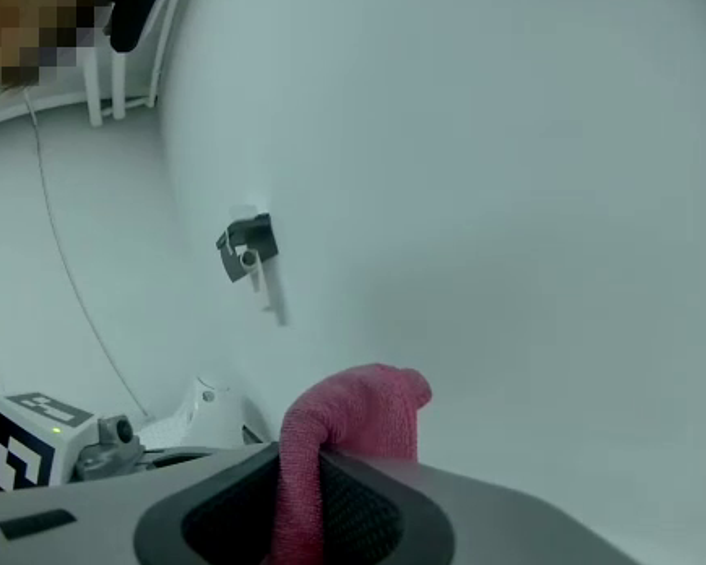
Can you tell if the spot at pixel (302, 416) is more than 3 inches away from the camera? Answer in JSON.
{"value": true}
Which is closer to where the photo was taken from, the spot at pixel (276, 192) or the spot at pixel (387, 372)? Answer in JSON.
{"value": "spot at pixel (387, 372)"}
How far does the camera sit from the spot at pixel (487, 377) (inches)? Answer in JSON.
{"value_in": 12.7}
Under 21 inches from the camera, the spot at pixel (229, 387)? Answer in JSON.
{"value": false}
What's the distance from my viewpoint to the spot at pixel (103, 366) (inches)? Answer in JSON.
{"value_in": 36.1}
Range to the spot at pixel (111, 309) (inches)? Answer in JSON.
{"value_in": 40.3}
How far from the spot at pixel (487, 377) is the spot at pixel (103, 366) (inches)? Answer in JSON.
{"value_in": 70.0}
